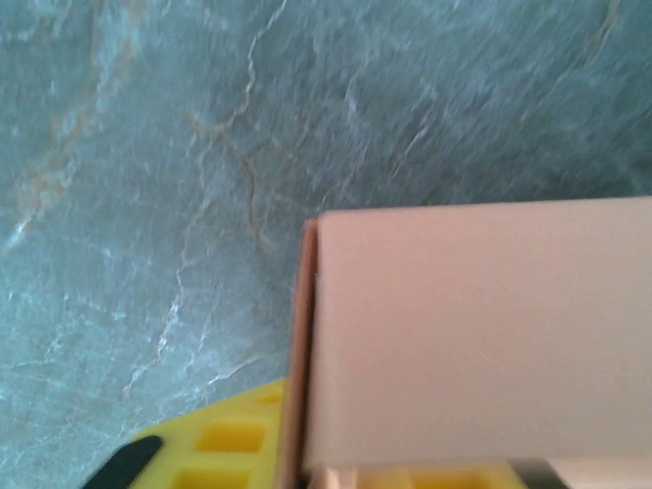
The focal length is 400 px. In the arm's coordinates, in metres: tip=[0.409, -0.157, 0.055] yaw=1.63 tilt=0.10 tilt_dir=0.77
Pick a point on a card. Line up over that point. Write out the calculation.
Card: at (478, 336)
Spot straight below the gripper: (318, 290)
Error right in the image ≈ 0.023 m
Error up in the image ≈ 0.032 m, after correcting for the viewing angle (in raw pixels, the point is below the landing spot)
Image right, in the arm's axes = (cos(yaw), sin(yaw)) = (cos(1.63), sin(1.63)) = (-0.059, 0.998)
Image up, in the arm's axes = (-sin(yaw), cos(yaw)) = (-0.998, -0.059)
Move = error right × image right + error up × image up = 0.023 × (-0.059, 0.998) + 0.032 × (-0.998, -0.059) = (-0.033, 0.021) m
Target = tip + move = (0.409, -0.157) + (-0.033, 0.021) = (0.376, -0.136) m
Length of the move = √((-0.033)² + 0.021²) = 0.039 m
Lined up before moving (within 0.02 m)? 0.039 ≥ 0.02, so no
